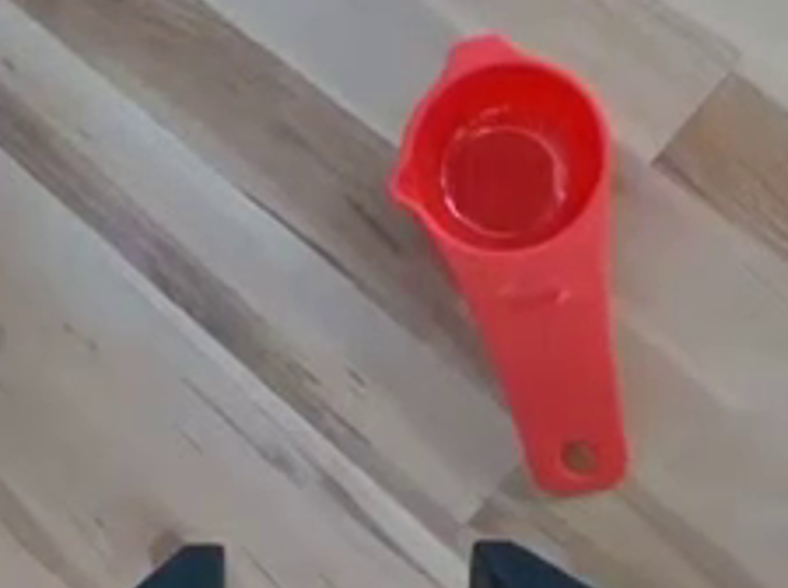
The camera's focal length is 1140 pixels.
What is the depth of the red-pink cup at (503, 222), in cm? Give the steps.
Actual span ≈ 11.9 cm
Opposite edges: (493, 35), (516, 433)
Span in pixels = sqrt((516 - 493)^2 + (433 - 35)^2) = 399 px
Distance = focal length * actual span / span in pixels = 1140 * 11.9 / 399 = 34.0 cm
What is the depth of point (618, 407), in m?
0.34
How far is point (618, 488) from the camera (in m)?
0.34
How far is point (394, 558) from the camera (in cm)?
36.0
